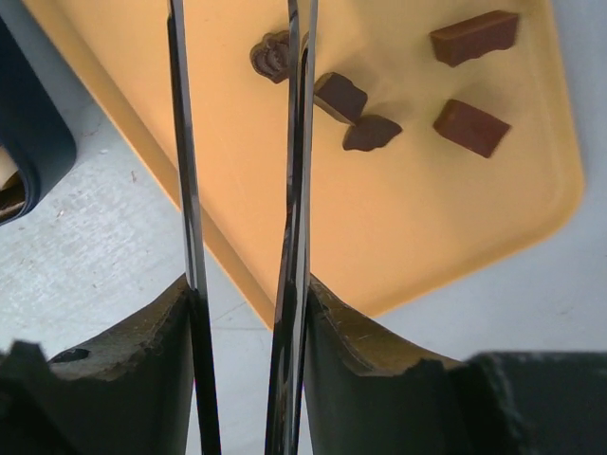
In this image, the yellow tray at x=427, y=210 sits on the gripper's right.
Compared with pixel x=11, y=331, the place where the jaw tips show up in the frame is higher.
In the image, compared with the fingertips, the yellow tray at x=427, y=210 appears higher.
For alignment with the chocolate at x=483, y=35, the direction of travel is right.
